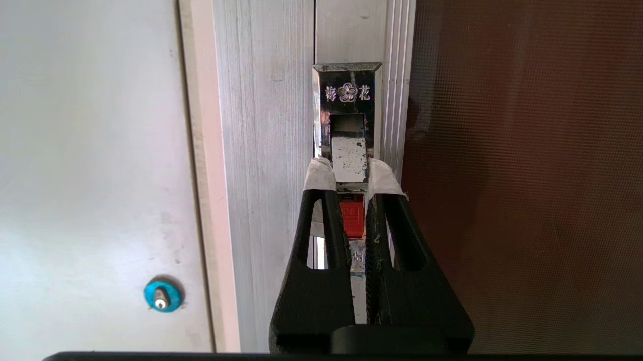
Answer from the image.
[request] For this image, determine the depth of point [18, 269]. Round it.
[reply] About 0.42 meters from the camera.
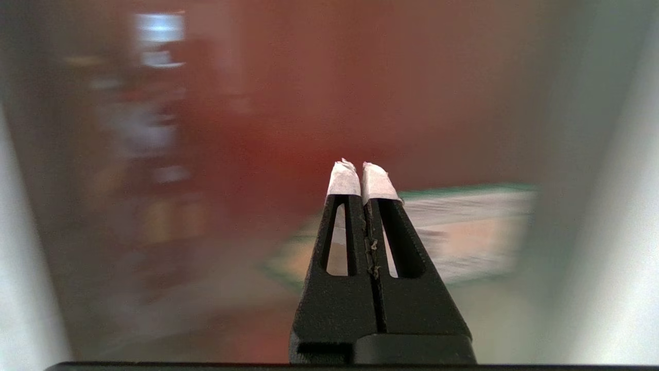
[request] For this image, determine the depth of point [31, 324]. Round it.
[reply] About 0.24 meters from the camera.
